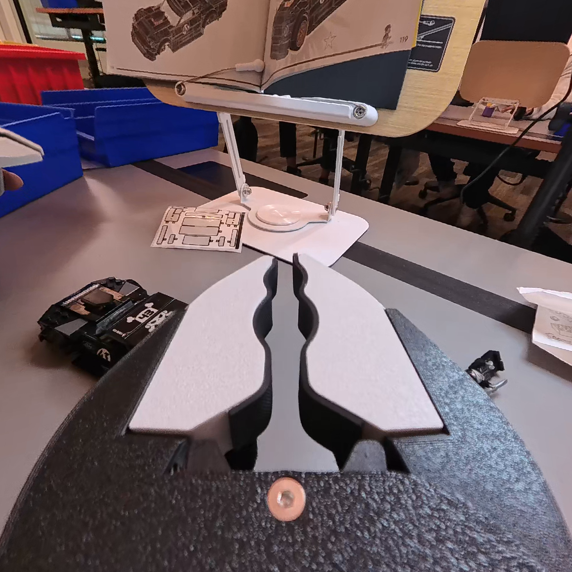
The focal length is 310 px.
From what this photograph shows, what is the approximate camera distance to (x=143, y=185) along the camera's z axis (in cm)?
52.4

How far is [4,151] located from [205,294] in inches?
9.16

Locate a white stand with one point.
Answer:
(301,228)

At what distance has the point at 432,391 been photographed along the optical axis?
0.071 metres

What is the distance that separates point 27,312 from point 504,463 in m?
0.341

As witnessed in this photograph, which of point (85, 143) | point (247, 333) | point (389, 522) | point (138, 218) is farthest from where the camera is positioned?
point (85, 143)

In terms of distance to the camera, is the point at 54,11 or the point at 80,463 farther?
the point at 54,11

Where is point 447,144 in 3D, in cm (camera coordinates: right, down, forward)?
(73.1, -64.3, 140.7)

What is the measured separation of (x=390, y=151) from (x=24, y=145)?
6.342ft

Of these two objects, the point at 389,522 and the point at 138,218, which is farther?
the point at 138,218

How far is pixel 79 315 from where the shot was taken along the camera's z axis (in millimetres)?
236

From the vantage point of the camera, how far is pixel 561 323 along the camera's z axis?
0.296 meters

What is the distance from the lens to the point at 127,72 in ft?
1.118

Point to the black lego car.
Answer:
(106, 321)

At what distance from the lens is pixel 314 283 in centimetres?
10.8

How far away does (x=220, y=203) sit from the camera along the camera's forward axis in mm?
478

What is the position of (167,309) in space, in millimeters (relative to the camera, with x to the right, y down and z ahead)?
(-87, 17, 231)

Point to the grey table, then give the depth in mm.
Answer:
(13, 411), 204 mm

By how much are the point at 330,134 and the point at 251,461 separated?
2.039 m

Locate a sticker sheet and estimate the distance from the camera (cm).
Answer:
(199, 228), 39.4 cm

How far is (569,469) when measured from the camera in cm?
19.8
